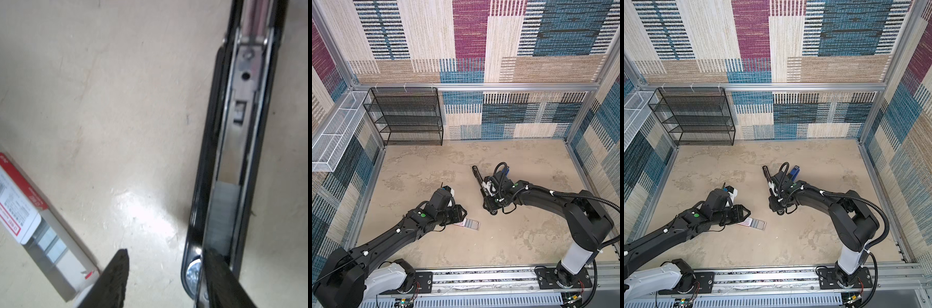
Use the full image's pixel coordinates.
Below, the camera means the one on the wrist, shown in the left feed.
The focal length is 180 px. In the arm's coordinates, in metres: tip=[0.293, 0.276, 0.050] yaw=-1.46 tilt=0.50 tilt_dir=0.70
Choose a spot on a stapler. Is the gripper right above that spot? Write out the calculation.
Stapler: pixel (247, 112)
Going straight down, the gripper lands at: (179, 232)
Gap right in the image ~ 0.038 m
Gap up in the image ~ 0.071 m
Image right, in the arm's axes = (cos(yaw), sin(yaw)) = (cos(-1.46), sin(-1.46)) = (0.111, -0.994)
Image up, in the arm's axes = (-sin(yaw), cos(yaw)) = (0.994, 0.111)
Move = gap right * image right + gap up * image up = 0.038 * (0.111, -0.994) + 0.071 * (0.994, 0.111) = (0.075, -0.030) m
Target = tip + move = (0.293, 0.276) + (0.075, -0.030) = (0.368, 0.246) m
Distance to move = sqrt(0.075**2 + (-0.030)**2) = 0.081 m
Lined up (within 0.02 m)? 0.081 >= 0.02, so no
